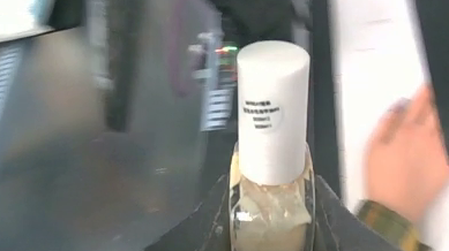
In terms of actual size, which is smaller: the white cap at (271, 67) or the bottle at (271, 176)?
the white cap
As seen in the frame, should the bottle at (271, 176) be carried up or down to reach the white cap at (271, 67)?
up
